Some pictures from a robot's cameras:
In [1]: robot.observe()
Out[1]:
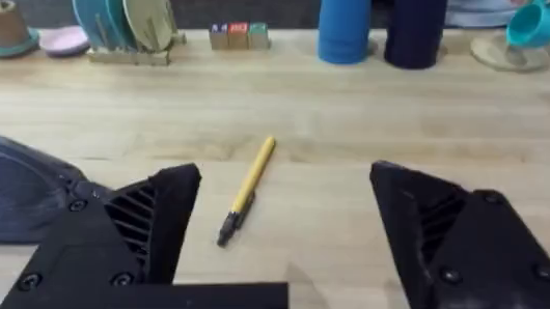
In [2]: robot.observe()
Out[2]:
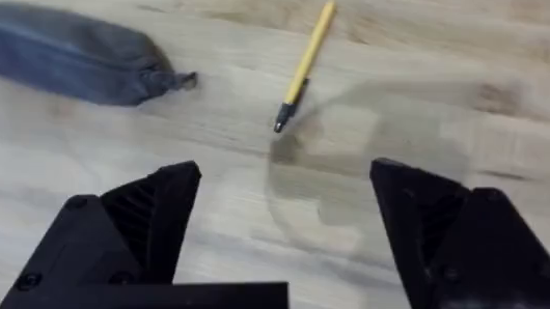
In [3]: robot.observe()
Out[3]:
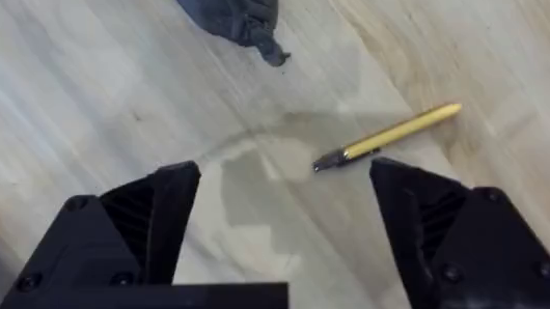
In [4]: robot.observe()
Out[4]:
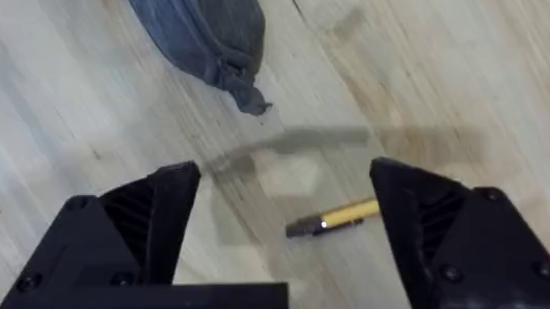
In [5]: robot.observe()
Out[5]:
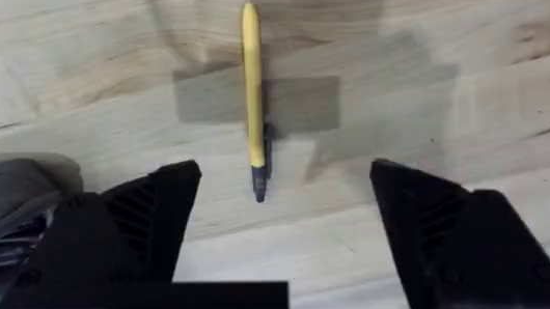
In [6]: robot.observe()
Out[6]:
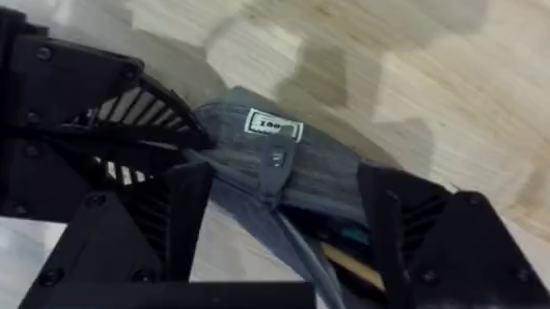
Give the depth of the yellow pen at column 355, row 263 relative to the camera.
265 millimetres.
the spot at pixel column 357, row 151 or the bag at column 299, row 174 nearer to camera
The bag at column 299, row 174.
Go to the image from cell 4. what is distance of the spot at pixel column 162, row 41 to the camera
272 millimetres.
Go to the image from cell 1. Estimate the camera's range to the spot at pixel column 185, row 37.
611 millimetres.
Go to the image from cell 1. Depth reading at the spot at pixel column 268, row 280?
309 millimetres.
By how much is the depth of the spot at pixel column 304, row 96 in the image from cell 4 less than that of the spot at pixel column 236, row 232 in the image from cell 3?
62 millimetres.
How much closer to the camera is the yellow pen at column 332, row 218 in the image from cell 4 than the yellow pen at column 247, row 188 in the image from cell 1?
58 millimetres.
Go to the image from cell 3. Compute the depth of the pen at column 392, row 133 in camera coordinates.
346 millimetres.
